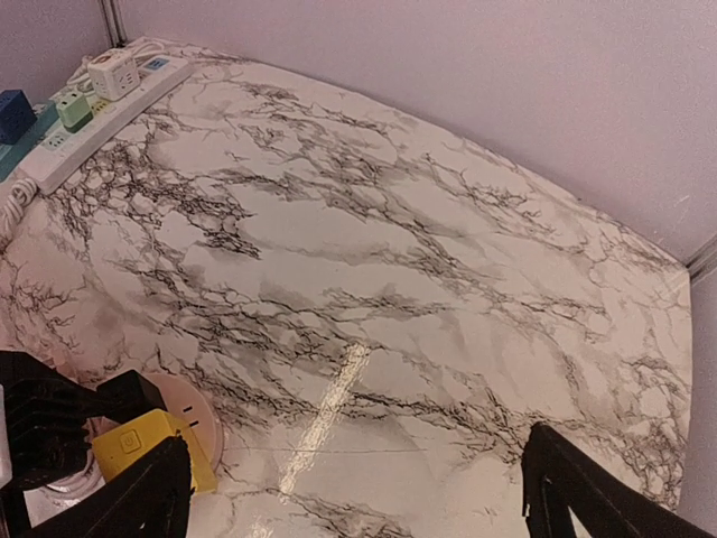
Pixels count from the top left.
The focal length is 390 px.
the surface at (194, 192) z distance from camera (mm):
417
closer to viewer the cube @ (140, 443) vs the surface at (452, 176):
cube @ (140, 443)
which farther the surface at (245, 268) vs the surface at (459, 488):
surface at (245, 268)
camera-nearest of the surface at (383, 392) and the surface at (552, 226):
surface at (383, 392)
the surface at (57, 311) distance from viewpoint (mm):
320
